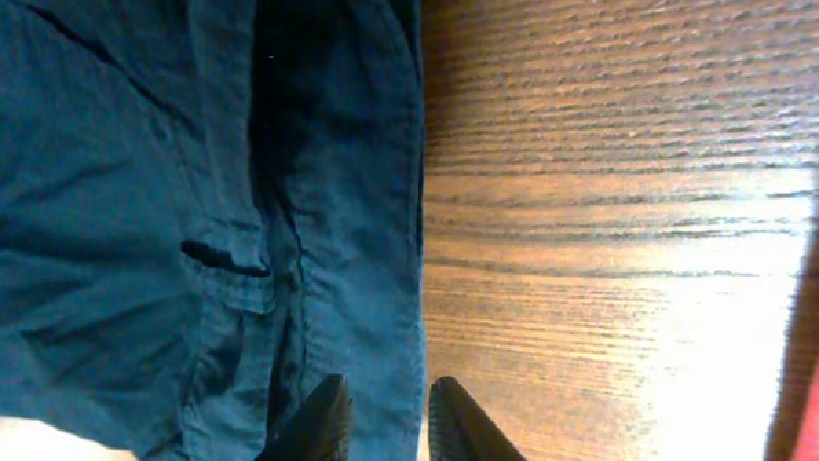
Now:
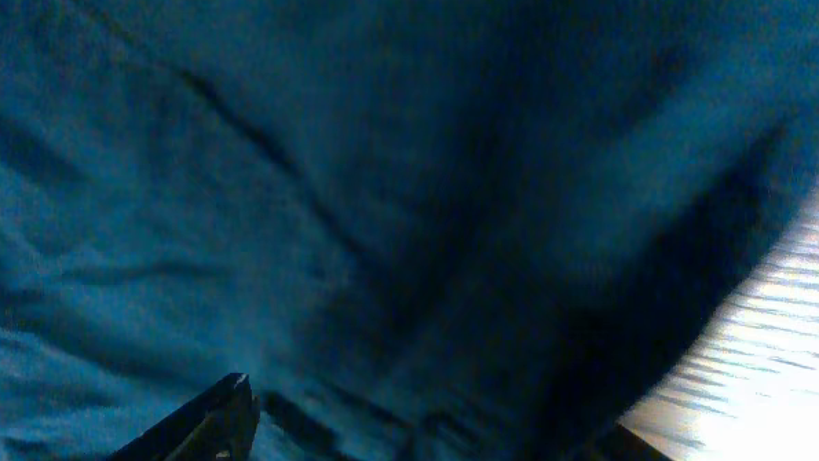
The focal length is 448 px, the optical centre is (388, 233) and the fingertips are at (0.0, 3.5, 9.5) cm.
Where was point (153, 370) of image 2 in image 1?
[107, 254]
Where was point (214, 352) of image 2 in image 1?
[146, 229]
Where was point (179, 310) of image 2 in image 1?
[107, 202]
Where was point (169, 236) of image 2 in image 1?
[77, 144]
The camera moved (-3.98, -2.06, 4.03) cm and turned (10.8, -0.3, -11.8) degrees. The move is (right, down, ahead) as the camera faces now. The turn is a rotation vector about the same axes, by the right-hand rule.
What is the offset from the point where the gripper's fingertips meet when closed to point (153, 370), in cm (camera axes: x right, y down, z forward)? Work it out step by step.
In image 1: (107, 254)
Lens distortion: small
Without the rotation = (107, 254) rotated by (-10.8, 0.3, 11.8) degrees = (99, 280)
Shift in y = 280 − 370 = -90 px
Pixels from centre = 280 − 233 = 47 px
Depth = (focal length × move down − pixels from centre × move ahead) / shift = (448 × (-2.06) − 47 × 4.03) / (-90) = (-922.88 − 189.41) / (-90) = -1112.29 / (-90) = 12.4 cm
Right of the camera = (x − centre x) × depth / focal length = (153 − 388) × 12.4 / 448 = -6.5 cm
Down from the camera = (y − centre y) × depth / focal length = (370 − 233) × 12.4 / 448 = 3.8 cm
Offset = (right, down, depth) − fingertips = (-6.5, 3.8, 12.4) − (0.0, 3.5, 9.5) = (-6.5, 0.3, 2.9) cm
Between the fingers? no
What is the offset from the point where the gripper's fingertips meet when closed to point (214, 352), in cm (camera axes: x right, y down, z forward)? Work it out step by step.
In image 1: (146, 229)
Lens distortion: small
Without the rotation = (146, 229) rotated by (-10.8, 0.3, 11.8) degrees = (145, 264)
Shift in y = 264 − 352 = -88 px
Pixels from centre = 264 − 233 = 31 px
Depth = (focal length × move down − pixels from centre × move ahead) / shift = (448 × (-2.06) − 31 × 4.03) / (-88) = (-922.88 − 124.93) / (-88) = -1047.81 / (-88) = 11.9 cm
Right of the camera = (x − centre x) × depth / focal length = (214 − 388) × 11.9 / 448 = -4.6 cm
Down from the camera = (y − centre y) × depth / focal length = (352 − 233) × 11.9 / 448 = 3.2 cm
Offset = (right, down, depth) − fingertips = (-4.6, 3.2, 11.9) − (0.0, 3.5, 9.5) = (-4.6, -0.3, 2.4) cm
Between the fingers? no
